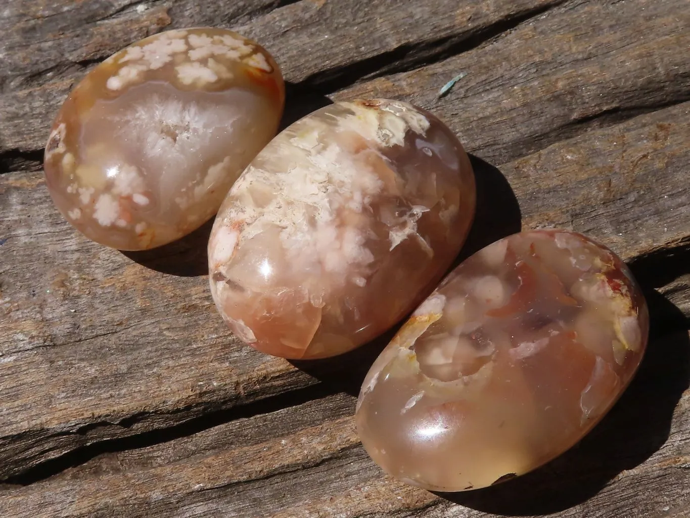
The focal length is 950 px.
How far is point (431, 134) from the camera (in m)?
0.184
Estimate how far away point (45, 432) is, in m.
0.195
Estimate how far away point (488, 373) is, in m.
0.173
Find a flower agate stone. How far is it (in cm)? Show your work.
Location: (505, 363)
Edges: (376, 463), (625, 268)
Span in pixels = √((625 − 376)² + (463 − 268)²) = 316 px
Real span ≈ 5.8 cm
Depth = focal length × real span ÷ span in pixels = 950 × 5.8 ÷ 316 = 17.4 cm
